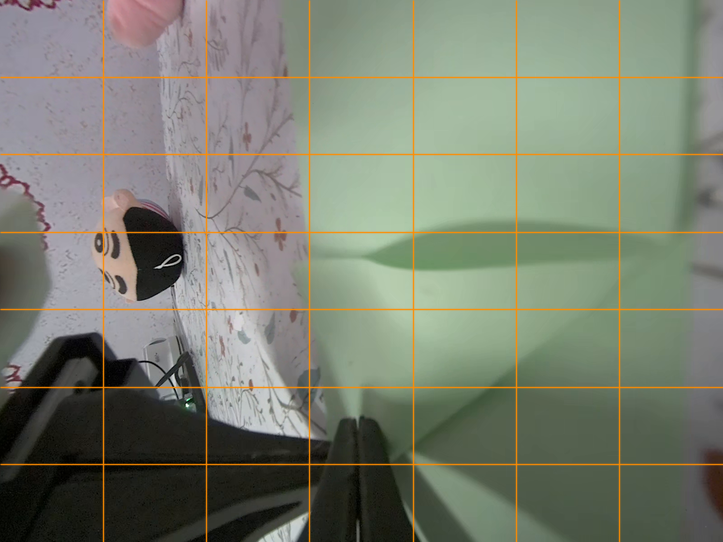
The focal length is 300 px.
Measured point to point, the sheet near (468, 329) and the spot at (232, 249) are 7.5 in apart.
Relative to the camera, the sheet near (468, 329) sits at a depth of 2.6 in.
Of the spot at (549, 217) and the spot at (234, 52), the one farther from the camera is the spot at (234, 52).
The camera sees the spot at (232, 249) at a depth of 8.4 in.
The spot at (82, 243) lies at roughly 20.4 in from the camera.
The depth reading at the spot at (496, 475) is 2.5 in.
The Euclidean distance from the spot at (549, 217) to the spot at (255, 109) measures 5.8 in.
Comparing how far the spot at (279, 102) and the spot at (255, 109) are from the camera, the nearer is the spot at (279, 102).
